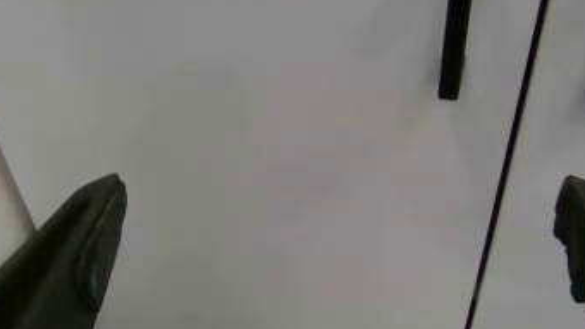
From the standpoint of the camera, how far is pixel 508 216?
0.36 meters

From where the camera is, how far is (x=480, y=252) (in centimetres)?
38.1

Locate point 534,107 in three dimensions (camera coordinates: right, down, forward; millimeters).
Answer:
(137, -31, 315)

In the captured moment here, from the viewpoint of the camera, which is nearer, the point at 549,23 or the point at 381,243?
the point at 549,23

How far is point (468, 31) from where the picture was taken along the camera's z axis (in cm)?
30.1

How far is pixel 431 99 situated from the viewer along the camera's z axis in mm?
328

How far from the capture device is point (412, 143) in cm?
34.9

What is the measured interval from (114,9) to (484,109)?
0.23 m

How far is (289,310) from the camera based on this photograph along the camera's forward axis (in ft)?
1.57

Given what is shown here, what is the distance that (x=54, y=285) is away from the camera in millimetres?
89

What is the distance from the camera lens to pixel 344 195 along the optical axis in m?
0.39

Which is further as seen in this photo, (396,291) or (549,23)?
(396,291)

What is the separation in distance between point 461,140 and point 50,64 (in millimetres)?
285

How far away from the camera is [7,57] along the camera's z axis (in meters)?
0.41

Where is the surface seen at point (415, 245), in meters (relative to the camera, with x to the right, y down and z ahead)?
(0.088, 0.059, 0.395)

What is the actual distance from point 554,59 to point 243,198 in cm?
22.9

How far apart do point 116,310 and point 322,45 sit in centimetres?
37.3

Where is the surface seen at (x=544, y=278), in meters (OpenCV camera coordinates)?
(0.174, 0.079, 0.377)

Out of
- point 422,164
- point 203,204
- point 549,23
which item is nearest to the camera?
point 549,23

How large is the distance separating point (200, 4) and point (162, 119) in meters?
0.09

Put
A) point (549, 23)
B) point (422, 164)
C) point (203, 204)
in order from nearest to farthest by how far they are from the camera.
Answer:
point (549, 23)
point (422, 164)
point (203, 204)

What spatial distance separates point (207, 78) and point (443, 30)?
151 mm
